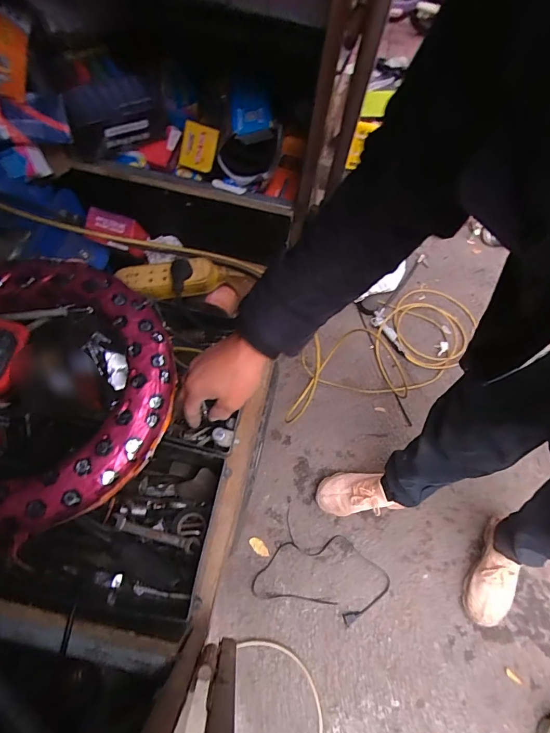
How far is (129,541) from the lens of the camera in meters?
0.520

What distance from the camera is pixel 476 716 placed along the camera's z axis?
3.037 ft

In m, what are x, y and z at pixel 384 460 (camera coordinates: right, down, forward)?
(0.337, 0.289, 1.189)

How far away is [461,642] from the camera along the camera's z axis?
0.992m

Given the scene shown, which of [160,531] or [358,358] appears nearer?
[160,531]

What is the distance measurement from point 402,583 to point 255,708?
1.531 feet

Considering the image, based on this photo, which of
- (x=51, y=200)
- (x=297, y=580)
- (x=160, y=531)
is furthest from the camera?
(x=297, y=580)

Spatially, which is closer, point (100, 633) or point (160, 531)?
point (100, 633)

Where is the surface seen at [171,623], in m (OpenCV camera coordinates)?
(-0.115, 0.285, 0.427)

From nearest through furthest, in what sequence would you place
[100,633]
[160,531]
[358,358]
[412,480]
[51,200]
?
[100,633] < [160,531] < [51,200] < [412,480] < [358,358]

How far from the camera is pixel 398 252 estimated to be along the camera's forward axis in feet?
1.281

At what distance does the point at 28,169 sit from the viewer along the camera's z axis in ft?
1.975

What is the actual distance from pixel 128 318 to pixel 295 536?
2.726ft

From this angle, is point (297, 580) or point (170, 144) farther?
point (297, 580)

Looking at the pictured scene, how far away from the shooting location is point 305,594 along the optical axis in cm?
101.2

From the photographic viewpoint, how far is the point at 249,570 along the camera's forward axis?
1.020 metres

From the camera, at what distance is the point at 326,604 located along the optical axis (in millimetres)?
1005

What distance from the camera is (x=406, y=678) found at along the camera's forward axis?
94.8 cm

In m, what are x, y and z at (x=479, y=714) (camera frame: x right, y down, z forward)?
(0.490, 0.836, 0.927)

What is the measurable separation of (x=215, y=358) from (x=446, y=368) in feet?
3.725

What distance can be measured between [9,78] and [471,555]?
1.407 meters

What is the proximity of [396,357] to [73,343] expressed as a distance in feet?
3.478

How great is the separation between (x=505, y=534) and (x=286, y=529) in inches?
22.04
